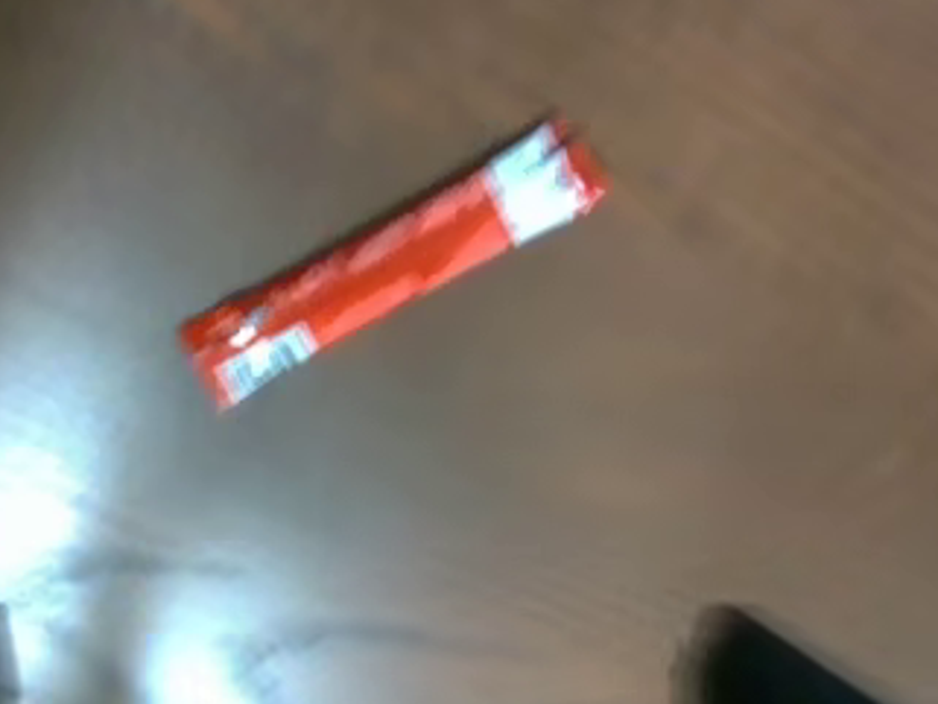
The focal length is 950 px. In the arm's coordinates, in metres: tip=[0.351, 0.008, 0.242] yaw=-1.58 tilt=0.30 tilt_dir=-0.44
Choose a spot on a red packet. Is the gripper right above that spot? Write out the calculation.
Red packet: at (530, 188)
Spot straight below the gripper: (246, 280)
Error right in the picture ≈ 0.101 m
Error up in the picture ≈ 0.034 m
Picture right, in the arm's axes = (cos(yaw), sin(yaw)) = (cos(-1.58), sin(-1.58)) = (-0.009, -1.000)
Picture up, in the arm's axes = (-sin(yaw), cos(yaw)) = (1.000, -0.009)
Move = error right * picture right + error up * picture up = 0.101 * (-0.009, -1.000) + 0.034 * (1.000, -0.009) = (0.033, -0.101) m
New position = tip + move = (0.351, 0.008) + (0.033, -0.101) = (0.384, -0.093) m
Distance to move = sqrt(0.033^2 + (-0.101)^2) = 0.106 m
Lined up (within 0.02 m)? 0.106 >= 0.02, so no
